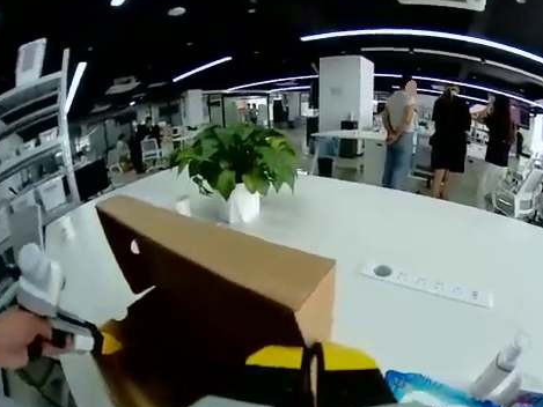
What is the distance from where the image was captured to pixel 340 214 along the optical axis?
74.6 centimetres

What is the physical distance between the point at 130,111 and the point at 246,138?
6.159m

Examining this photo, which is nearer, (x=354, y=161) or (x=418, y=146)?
(x=418, y=146)

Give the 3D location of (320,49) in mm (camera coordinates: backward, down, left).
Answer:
(-4577, -3481, -915)

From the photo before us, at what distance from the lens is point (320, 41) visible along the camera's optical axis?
4187mm

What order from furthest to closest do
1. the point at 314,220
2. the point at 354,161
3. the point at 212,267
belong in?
the point at 354,161, the point at 314,220, the point at 212,267

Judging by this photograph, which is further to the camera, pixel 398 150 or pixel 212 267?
pixel 398 150

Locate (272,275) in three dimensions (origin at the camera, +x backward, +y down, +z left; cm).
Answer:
(-10.0, 3.0, 0.0)

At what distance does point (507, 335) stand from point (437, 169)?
2508 millimetres

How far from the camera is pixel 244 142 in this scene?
63.2cm

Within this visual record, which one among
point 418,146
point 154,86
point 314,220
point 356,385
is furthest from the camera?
point 154,86

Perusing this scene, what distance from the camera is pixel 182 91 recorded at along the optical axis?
5790mm

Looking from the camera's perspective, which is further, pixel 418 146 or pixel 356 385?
pixel 418 146

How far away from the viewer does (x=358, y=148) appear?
14.227ft

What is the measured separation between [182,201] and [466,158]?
2.787m

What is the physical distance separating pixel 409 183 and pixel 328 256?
269.2 centimetres

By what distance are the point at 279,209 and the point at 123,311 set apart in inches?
22.28

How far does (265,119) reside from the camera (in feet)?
19.985

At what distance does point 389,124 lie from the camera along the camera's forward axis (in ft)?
7.827

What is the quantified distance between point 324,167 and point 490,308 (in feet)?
12.740

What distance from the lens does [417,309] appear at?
13.51 inches

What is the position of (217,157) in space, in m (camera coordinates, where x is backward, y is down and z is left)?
(-0.625, -0.121, 0.145)

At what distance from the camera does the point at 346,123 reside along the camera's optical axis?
5073 mm
